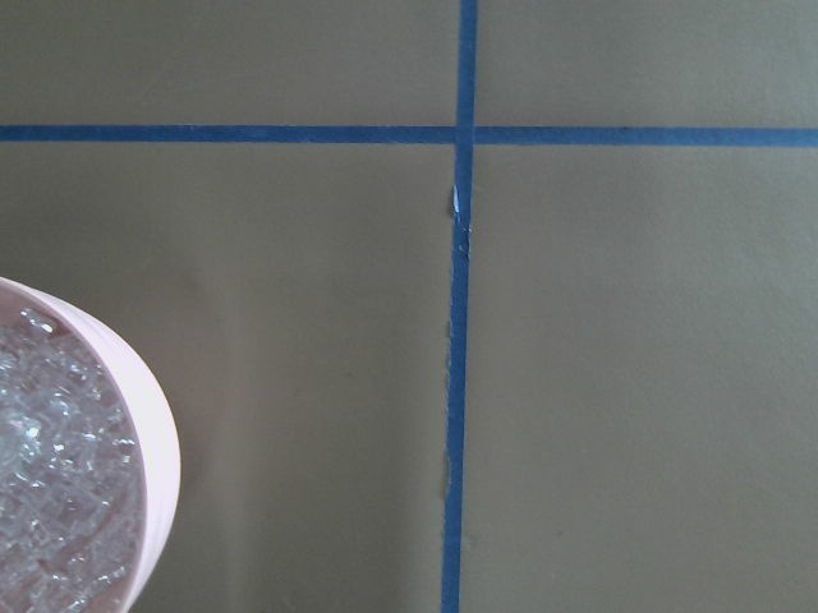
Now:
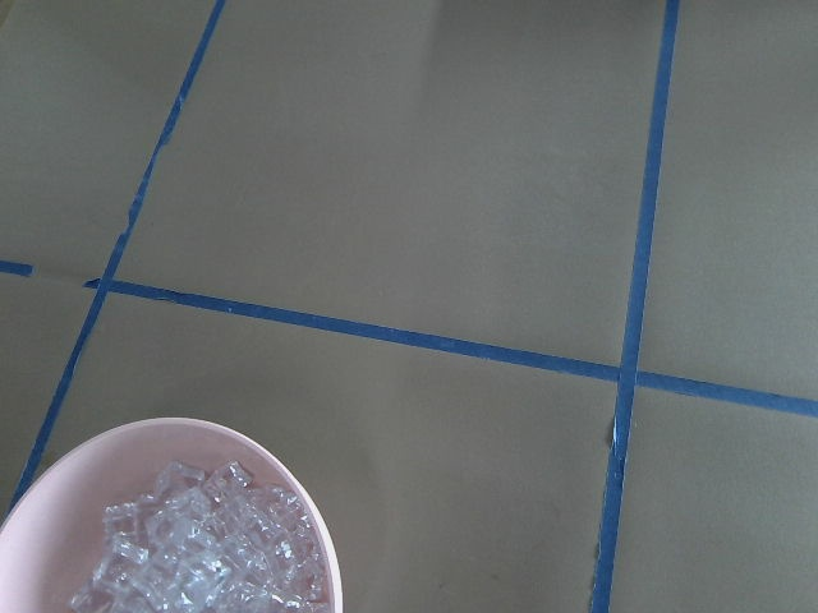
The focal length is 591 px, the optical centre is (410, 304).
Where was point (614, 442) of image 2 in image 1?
[456, 212]
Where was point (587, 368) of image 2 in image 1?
[420, 134]
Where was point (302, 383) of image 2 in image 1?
[101, 210]
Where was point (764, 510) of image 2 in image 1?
[615, 254]
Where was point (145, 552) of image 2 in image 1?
out of view
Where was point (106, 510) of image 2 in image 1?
out of view
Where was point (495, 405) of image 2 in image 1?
[323, 195]
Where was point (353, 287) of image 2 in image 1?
[136, 84]
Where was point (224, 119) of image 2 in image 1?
out of view
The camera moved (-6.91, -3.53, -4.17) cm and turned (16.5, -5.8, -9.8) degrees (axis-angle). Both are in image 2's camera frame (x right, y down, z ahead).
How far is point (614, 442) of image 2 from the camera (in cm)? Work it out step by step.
Same point in image 1: (456, 212)
Lens distortion: small
Without the rotation = (456, 212) rotated by (-16.5, 5.8, 9.8) degrees = (517, 397)
Shift in x = 517 − 614 = -97 px
Pixels from centre = 517 − 410 = 107 px
Depth = (focal length × move right − pixels from centre × move ahead) / shift = (591 × (-6.91) − 107 × (-4.17)) / (-97) = (-4083.81 − (-446.19)) / (-97) = -3637.62 / (-97) = 37.5 cm
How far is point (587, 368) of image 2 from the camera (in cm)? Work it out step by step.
Same point in image 1: (420, 134)
Lens distortion: small
Without the rotation = (420, 134) rotated by (-16.5, 5.8, 9.8) degrees = (492, 316)
Shift in x = 492 − 587 = -95 px
Pixels from centre = 492 − 410 = 82 px
Depth = (focal length × move right − pixels from centre × move ahead) / shift = (591 × (-6.91) − 82 × (-4.17)) / (-95) = (-4083.81 − (-341.94)) / (-95) = -3741.87 / (-95) = 39.4 cm
